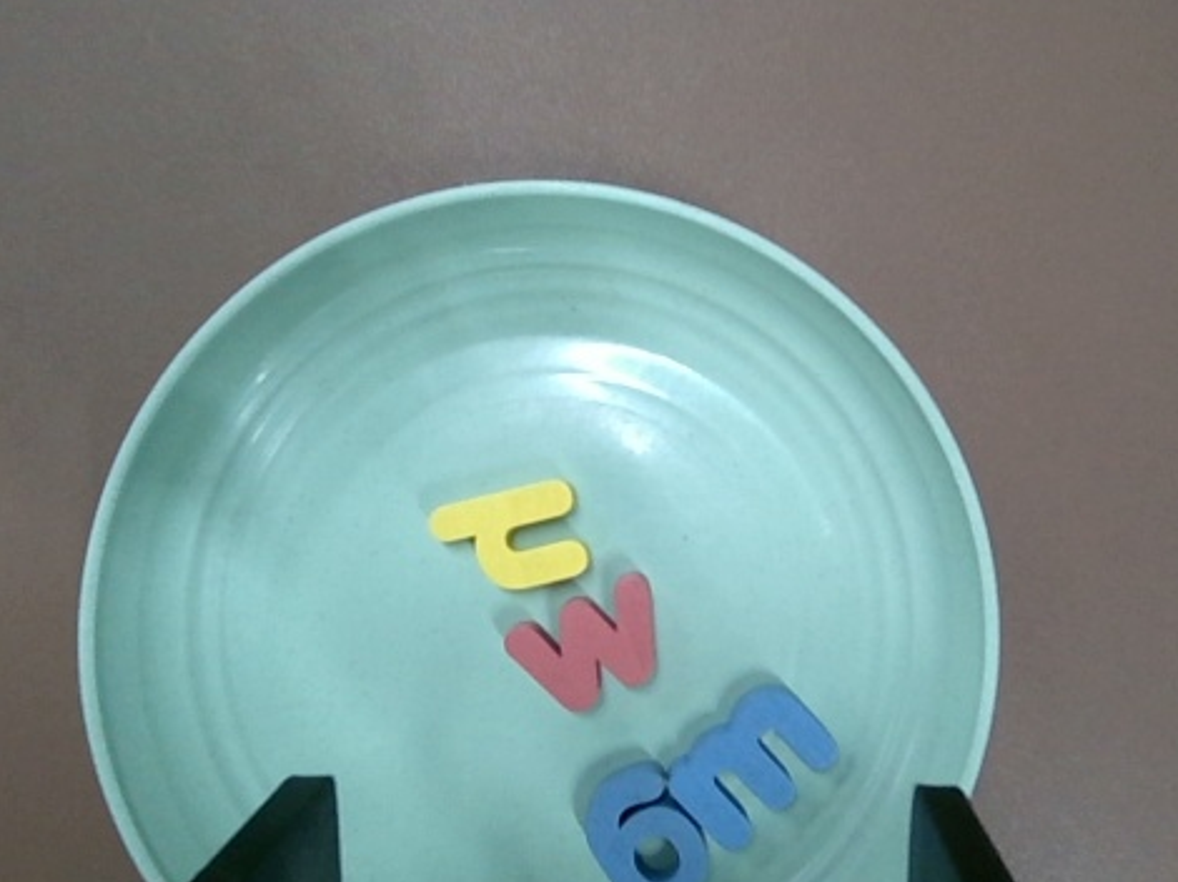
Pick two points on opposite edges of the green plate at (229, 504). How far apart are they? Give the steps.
Physical size ≈ 19.7 cm
Edge pixels: (81, 618), (996, 618)
Size in the image = 996 - 81 = 915 px
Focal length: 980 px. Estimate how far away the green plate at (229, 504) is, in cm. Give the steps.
Distance = focal length × physical size / size in the image = 980 × 19.7 / 915 = 21.1 cm
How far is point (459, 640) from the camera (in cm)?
23.1
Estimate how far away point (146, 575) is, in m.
0.22
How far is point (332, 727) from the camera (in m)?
0.23
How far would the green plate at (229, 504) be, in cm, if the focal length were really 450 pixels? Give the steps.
Distance = focal length × physical size / size in the image = 450 × 19.7 / 915 = 9.7 cm
